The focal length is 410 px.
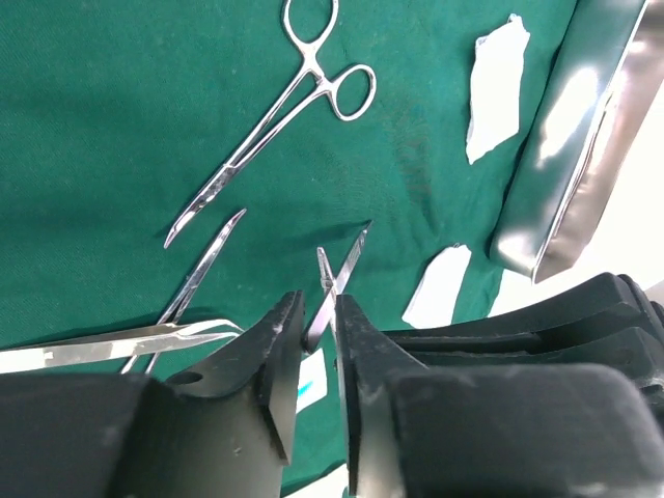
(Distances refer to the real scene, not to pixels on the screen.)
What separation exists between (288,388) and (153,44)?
0.12 metres

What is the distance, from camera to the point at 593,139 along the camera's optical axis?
40.4cm

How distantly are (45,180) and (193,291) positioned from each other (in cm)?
7.4

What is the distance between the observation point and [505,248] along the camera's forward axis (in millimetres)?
341

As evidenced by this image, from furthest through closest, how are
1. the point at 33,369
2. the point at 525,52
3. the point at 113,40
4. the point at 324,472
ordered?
the point at 324,472
the point at 525,52
the point at 33,369
the point at 113,40

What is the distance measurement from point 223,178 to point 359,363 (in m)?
0.12

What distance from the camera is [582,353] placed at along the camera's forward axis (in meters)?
0.14

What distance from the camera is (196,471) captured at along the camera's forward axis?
0.05m

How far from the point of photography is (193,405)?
43 mm

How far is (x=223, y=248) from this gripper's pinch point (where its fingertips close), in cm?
6.0

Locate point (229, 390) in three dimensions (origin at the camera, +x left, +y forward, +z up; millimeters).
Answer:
(16, 63, -21)

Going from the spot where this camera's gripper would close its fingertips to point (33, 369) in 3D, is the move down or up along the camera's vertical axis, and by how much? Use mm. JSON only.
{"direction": "down", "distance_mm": 27}

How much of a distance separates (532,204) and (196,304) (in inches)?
10.41

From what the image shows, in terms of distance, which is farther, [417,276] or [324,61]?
[417,276]

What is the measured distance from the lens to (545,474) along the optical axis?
2.8 centimetres

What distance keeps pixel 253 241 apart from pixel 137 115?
0.07 m

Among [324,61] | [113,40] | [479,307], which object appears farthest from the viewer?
[479,307]

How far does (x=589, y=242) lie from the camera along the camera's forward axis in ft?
1.40

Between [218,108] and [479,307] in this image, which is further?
[479,307]

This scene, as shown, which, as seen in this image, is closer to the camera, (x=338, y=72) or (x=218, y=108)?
(x=218, y=108)

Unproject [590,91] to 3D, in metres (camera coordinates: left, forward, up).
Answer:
(-0.178, 0.280, 0.114)

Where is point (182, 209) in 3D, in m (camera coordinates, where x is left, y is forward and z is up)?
(0.062, 0.165, 0.019)

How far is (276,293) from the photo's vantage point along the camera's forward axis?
0.22 metres

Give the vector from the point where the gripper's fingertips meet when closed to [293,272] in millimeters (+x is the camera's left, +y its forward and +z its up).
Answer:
(17, 70, 7)

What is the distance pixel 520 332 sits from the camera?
0.545ft

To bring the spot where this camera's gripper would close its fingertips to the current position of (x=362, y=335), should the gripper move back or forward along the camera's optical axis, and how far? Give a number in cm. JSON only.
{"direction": "back", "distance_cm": 5.0}

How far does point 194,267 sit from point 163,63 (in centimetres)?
8.2
